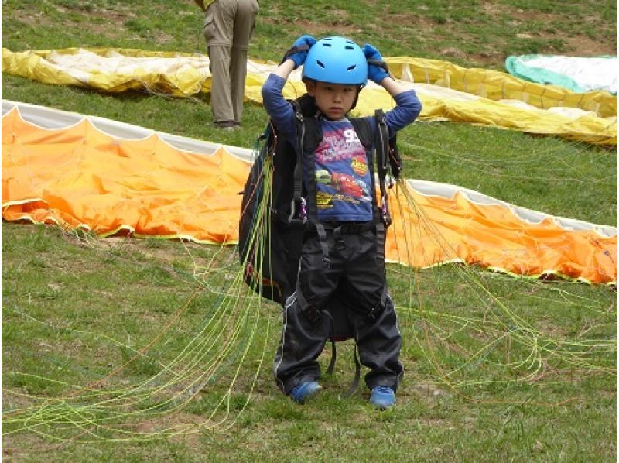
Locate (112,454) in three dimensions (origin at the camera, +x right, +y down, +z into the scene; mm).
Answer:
(-713, 808, 8430)

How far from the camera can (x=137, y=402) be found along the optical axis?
9.46 m

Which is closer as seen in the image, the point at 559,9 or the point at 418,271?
the point at 418,271

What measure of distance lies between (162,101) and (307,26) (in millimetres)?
12725

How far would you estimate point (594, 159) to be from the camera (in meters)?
22.8

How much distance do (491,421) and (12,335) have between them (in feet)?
8.01

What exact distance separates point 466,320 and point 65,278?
89.4 inches

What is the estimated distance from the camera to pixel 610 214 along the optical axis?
19.5m

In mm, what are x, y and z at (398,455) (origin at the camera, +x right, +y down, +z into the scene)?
(336, 850, 8844)

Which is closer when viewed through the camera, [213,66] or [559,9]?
[213,66]

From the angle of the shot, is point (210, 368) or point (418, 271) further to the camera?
point (418, 271)

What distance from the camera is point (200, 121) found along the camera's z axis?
21641mm

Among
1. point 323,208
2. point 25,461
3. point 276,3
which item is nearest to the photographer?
point 25,461

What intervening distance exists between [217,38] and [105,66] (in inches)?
141

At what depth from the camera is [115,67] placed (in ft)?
79.5

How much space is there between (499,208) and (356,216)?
7374 millimetres

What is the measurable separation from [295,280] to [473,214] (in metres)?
6.84

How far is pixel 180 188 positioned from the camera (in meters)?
16.4

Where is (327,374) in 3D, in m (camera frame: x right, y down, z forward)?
(0.08, 0.66, 10.79)

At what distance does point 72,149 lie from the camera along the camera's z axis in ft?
54.7

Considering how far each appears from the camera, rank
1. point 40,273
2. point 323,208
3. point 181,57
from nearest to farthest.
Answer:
point 323,208 < point 40,273 < point 181,57

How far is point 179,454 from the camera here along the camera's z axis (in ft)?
28.1

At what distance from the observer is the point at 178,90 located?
22969mm
